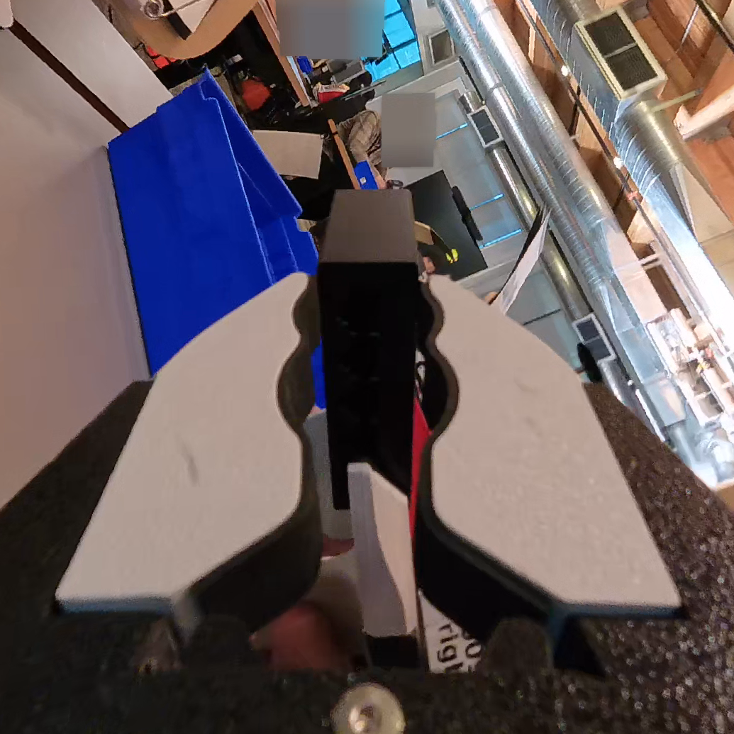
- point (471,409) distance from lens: 3 in
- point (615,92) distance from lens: 143 in
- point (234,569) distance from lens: 3 in
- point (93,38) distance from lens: 20 in
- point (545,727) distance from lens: 2 in
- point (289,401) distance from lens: 4 in
